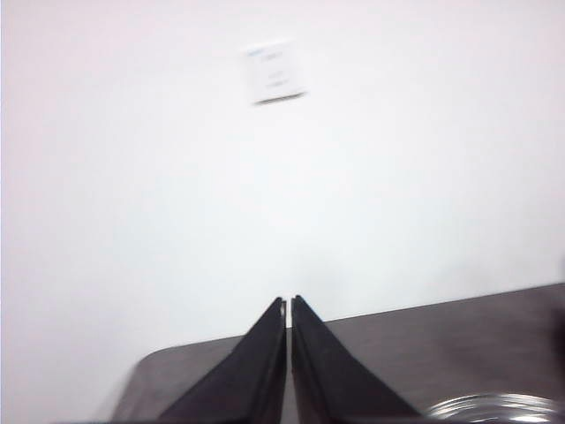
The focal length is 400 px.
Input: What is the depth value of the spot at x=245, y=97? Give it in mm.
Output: 766
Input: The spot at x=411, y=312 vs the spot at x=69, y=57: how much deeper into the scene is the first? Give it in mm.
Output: 119
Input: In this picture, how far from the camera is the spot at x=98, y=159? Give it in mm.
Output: 764
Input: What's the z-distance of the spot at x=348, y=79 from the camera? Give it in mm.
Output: 770
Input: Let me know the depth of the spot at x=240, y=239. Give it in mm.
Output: 809
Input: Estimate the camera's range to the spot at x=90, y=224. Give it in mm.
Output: 784
